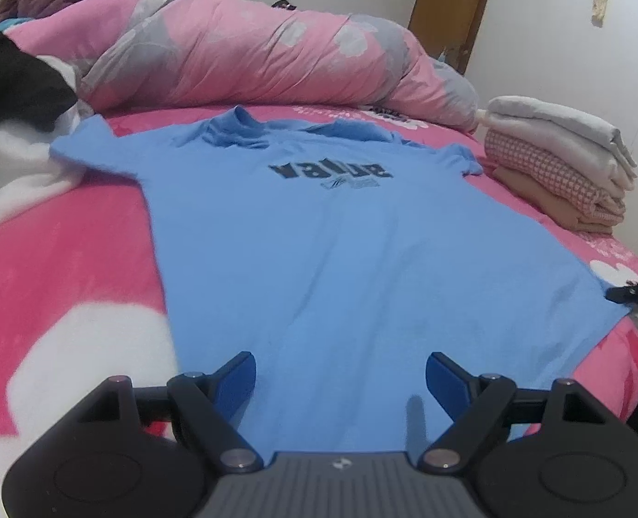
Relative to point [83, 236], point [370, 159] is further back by 11 inches.
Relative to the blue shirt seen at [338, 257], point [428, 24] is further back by 72 inches.
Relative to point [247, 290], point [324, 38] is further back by 18 inches.
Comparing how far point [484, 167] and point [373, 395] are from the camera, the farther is point [484, 167].
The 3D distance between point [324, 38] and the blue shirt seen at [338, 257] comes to 25 inches.
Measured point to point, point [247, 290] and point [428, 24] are 109 inches apart.
